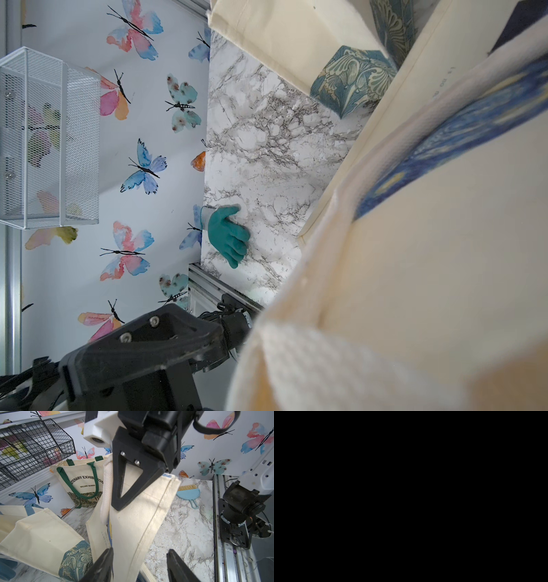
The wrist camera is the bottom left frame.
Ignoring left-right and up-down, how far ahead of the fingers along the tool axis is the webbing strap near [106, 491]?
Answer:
It's 5.8 cm.
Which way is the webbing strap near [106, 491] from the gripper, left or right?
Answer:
Left.
